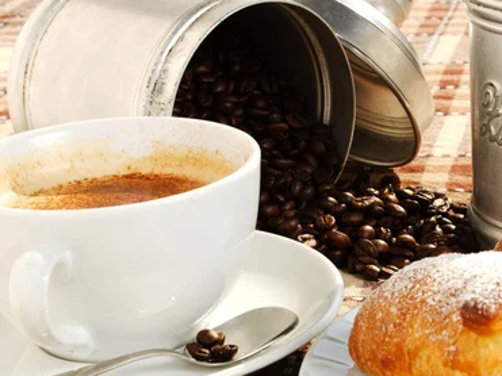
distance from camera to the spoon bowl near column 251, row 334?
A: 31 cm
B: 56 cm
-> B
